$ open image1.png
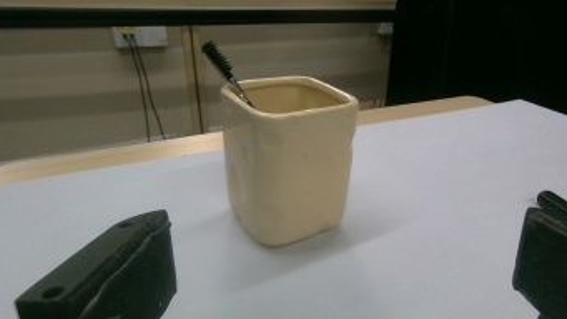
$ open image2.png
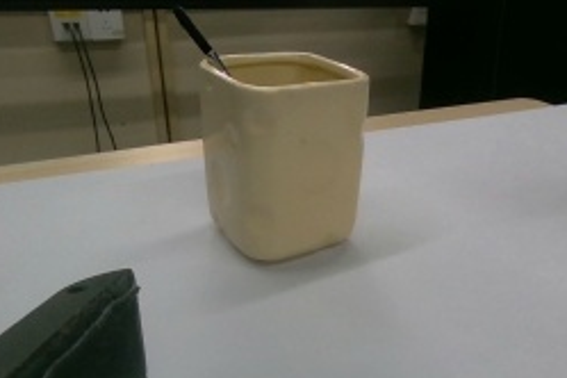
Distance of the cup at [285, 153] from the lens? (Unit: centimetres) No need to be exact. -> 26 cm
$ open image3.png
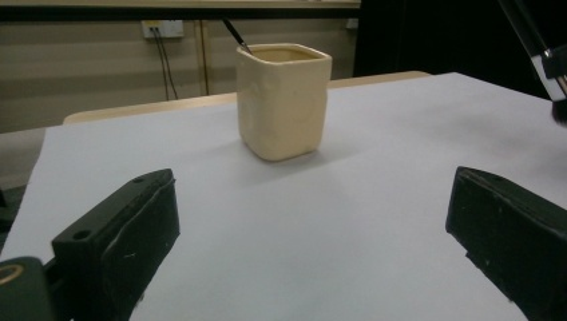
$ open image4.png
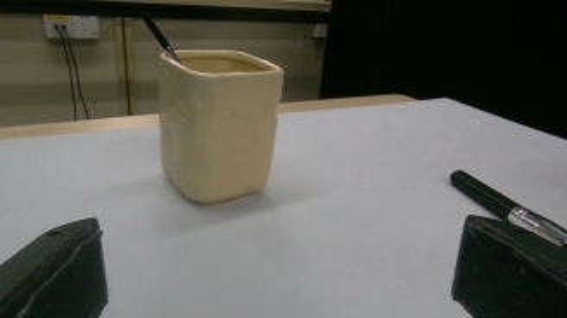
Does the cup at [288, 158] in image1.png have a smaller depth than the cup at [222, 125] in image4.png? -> Yes
